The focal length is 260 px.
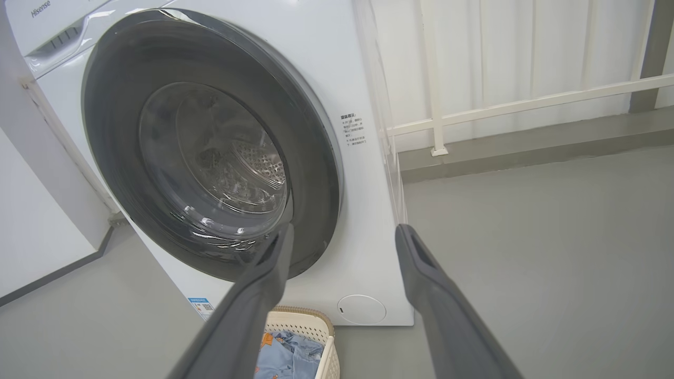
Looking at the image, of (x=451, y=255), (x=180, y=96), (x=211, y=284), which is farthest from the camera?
(x=451, y=255)

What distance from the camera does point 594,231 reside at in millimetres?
666

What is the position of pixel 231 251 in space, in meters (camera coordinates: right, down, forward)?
(-0.206, 0.125, 0.507)

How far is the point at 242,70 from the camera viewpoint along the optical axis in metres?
0.316

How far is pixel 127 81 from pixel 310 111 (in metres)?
0.302

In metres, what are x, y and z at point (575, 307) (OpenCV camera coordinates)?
(0.500, 0.249, 0.513)

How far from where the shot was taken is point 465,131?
1.234 metres

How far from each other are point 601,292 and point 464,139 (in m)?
0.872

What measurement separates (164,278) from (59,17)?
93.0cm

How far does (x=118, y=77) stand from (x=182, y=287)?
520 millimetres

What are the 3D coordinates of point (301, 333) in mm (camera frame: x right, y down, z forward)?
(-74, 313, 549)

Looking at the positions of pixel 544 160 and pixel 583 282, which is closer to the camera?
pixel 583 282

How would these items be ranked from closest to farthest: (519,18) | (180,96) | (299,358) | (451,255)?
(180,96)
(299,358)
(451,255)
(519,18)

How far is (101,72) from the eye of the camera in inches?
14.53

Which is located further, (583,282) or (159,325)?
(159,325)

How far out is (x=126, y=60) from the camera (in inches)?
13.96

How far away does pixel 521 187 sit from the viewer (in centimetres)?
93.7

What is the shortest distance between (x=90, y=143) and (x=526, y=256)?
1.002 m

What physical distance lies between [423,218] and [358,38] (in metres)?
0.752

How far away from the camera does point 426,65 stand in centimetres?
106.7

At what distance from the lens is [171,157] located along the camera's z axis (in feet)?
1.601

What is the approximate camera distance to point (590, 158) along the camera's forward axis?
3.149 ft

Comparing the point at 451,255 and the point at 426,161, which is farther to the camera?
the point at 426,161
